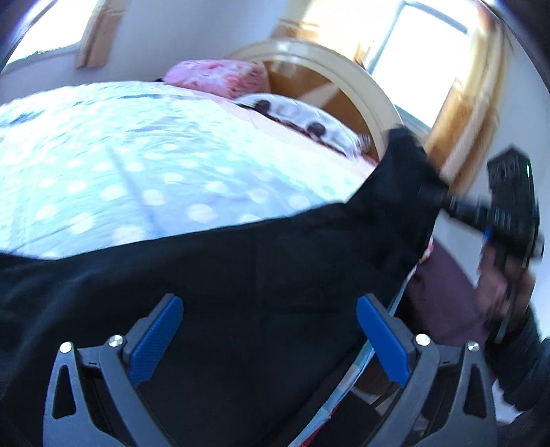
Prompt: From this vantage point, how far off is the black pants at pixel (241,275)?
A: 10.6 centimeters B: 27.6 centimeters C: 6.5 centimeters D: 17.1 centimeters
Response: D

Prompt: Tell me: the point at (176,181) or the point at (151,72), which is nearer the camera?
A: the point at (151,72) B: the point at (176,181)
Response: B

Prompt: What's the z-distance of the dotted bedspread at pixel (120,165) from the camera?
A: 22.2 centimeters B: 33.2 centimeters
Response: A

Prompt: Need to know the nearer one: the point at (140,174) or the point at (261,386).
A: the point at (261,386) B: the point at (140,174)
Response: A

